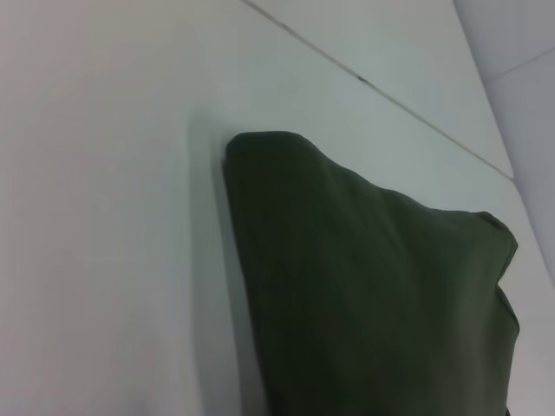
Query: From where this photo was taken, how far away is the surface at (383, 68) in mm? Roughly is fine. Number only.
Result: 502
Query: The surface at (320, 142) is it farther from camera than the surface at (159, 19)? Reply YES or NO.
Result: YES
Query: How far away from the viewer does the surface at (212, 387) sit in mm? Roughly is fine. Number only.
Result: 206
Query: Looking at this photo, is the surface at (55, 45) farther from the camera than the surface at (538, 338)? Reply YES or NO.
Result: NO
